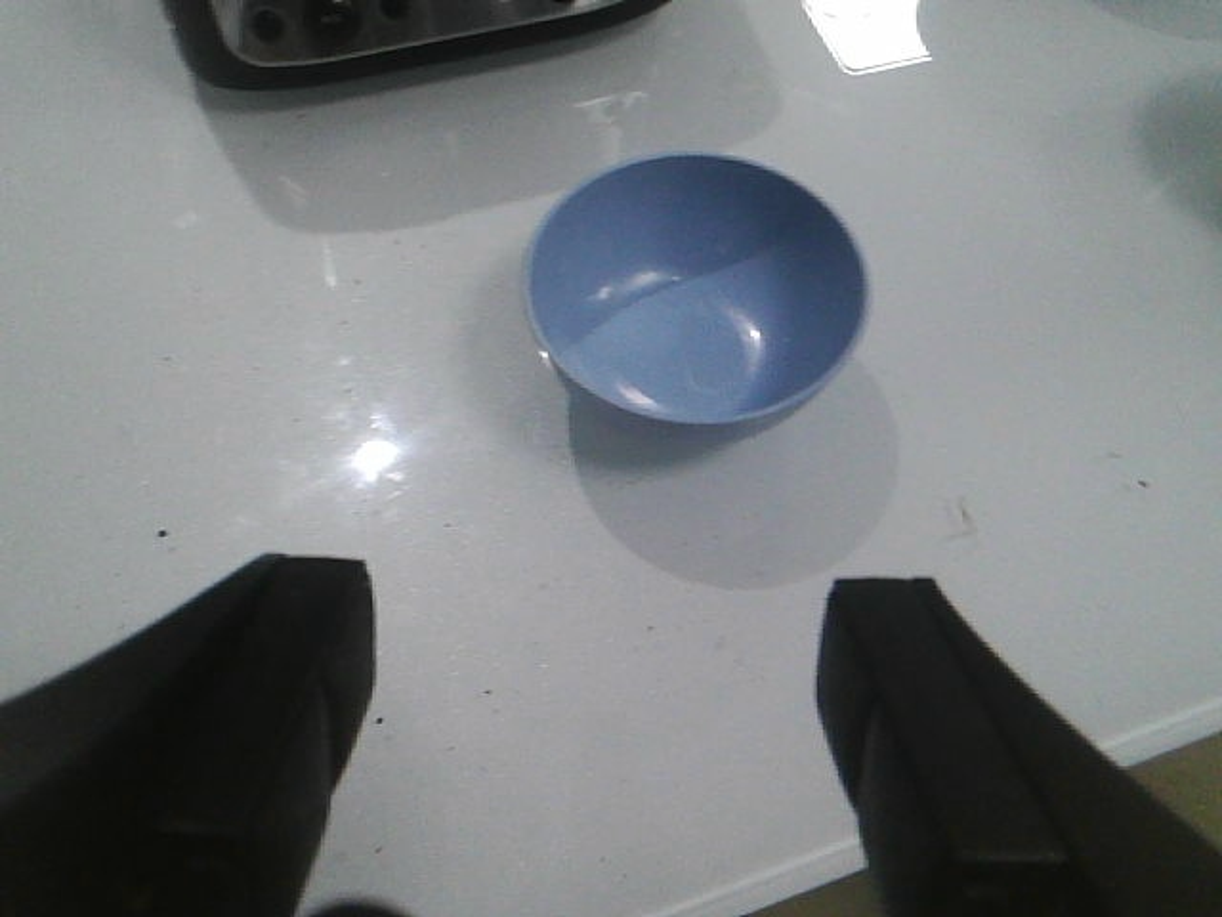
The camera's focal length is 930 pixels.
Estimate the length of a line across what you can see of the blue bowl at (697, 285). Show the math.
Actual size: about 13.0 cm
Opposite edges: (527, 289), (863, 289)
Size in the image = 863 - 527 = 336 px
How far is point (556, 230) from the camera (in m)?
0.385
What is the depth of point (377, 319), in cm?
42.1
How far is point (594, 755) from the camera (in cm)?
32.4
